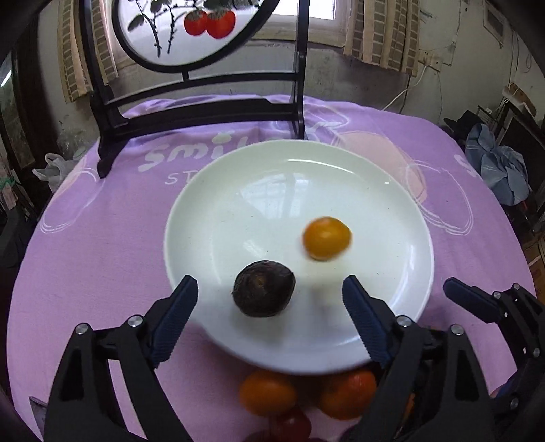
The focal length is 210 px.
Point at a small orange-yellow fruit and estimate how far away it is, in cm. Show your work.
Position in the image: (326, 238)
Edge pixels: (305, 252), (345, 224)
Apparent span = √((345 - 305)² + (252 - 224)²) = 49 px
Real span ≈ 4.2 cm
Depth = focal length · real span / apparent span = 210 · 4.2 / 49 = 18.0 cm
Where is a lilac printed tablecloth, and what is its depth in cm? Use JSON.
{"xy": [102, 238], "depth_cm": 19.5}
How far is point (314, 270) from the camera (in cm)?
18.1
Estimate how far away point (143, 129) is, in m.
0.297
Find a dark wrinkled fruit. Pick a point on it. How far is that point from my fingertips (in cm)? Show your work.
Where the fingertips would meet: pixel (268, 278), depth ≈ 13.1 cm
Dark wrinkled fruit: pixel (264, 289), depth ≈ 14.4 cm
Forward = object depth - fingertip depth = 14.4 - 13.1 = 1.3 cm
Right of the fingertips ≈ -0.3 cm
Down from the fingertips ≈ 1.1 cm
Total distance = √(forward² + right² + down²) = √(1.3² + (-0.3)² + 1.1²) = 1.7 cm
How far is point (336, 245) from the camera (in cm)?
16.5
